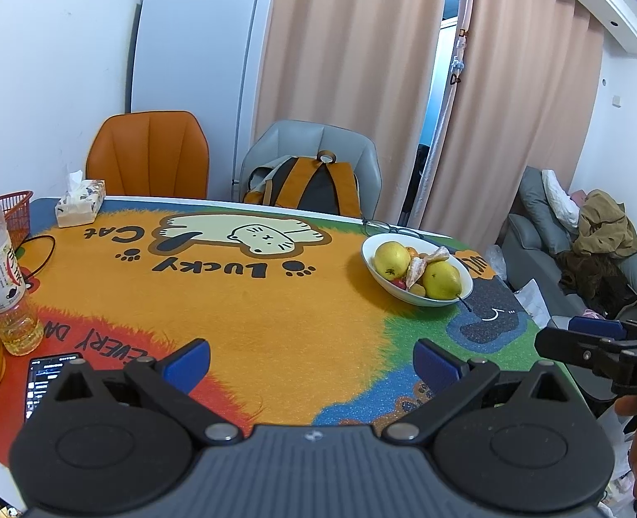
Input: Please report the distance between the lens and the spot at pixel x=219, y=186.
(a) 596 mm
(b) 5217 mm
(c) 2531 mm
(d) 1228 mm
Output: d
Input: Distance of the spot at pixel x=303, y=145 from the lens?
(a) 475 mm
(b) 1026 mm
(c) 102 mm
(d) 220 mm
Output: b
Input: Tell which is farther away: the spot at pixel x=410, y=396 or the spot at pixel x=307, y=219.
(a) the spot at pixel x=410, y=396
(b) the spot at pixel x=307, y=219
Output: b
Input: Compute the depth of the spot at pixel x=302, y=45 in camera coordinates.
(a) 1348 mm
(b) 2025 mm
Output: a
